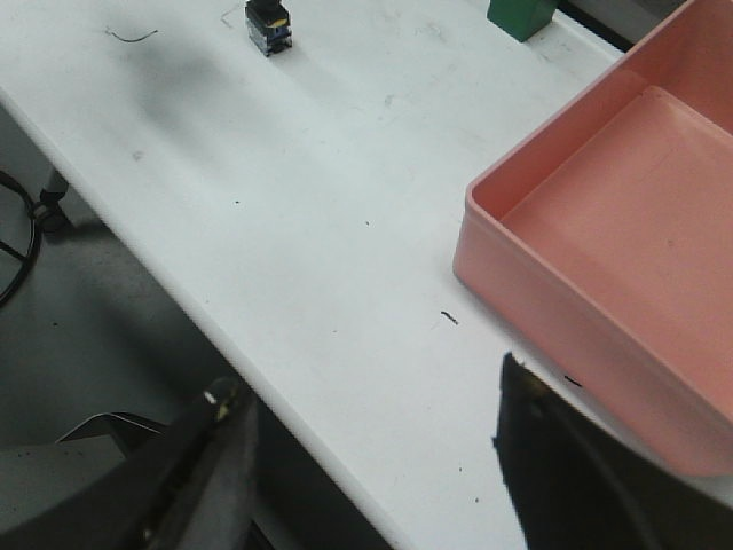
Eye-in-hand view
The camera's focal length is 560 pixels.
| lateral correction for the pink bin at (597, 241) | right |
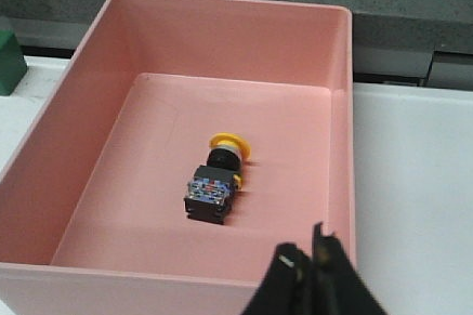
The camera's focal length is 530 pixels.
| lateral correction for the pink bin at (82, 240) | left |
